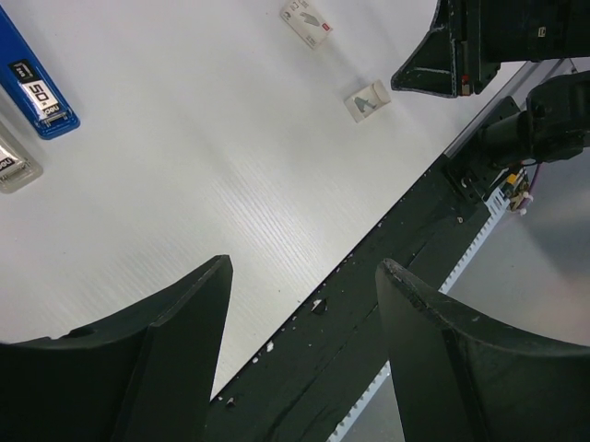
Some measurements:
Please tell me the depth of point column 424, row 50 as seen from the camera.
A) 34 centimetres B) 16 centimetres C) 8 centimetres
A
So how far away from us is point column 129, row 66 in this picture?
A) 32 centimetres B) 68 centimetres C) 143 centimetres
A
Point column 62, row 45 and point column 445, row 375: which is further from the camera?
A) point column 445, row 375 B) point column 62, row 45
B
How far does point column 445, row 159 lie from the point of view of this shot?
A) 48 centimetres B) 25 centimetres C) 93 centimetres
A
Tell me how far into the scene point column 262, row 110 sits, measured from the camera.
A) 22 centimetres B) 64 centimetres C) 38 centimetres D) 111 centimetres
C
